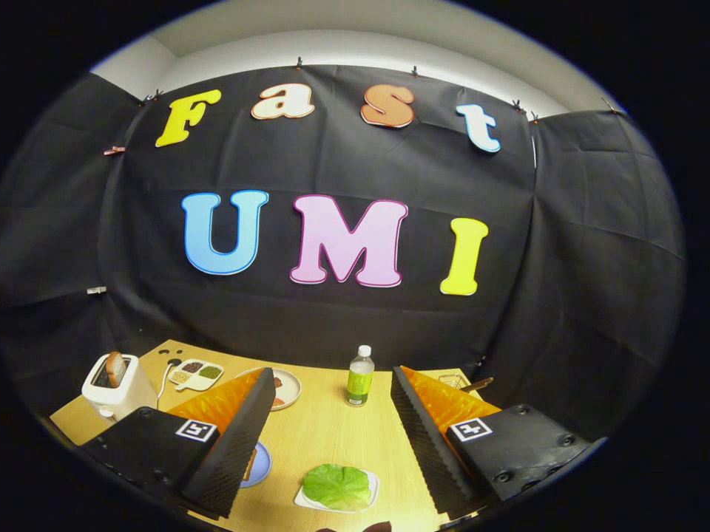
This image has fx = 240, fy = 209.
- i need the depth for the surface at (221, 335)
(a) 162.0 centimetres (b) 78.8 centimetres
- (b)
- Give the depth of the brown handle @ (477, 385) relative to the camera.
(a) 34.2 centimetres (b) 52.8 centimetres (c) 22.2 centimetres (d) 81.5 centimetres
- (b)
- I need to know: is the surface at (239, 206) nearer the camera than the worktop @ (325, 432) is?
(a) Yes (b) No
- (b)
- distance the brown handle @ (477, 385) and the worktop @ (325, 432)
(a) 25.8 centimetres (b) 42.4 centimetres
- (b)
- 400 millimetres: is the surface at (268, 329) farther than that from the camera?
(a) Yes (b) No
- (a)
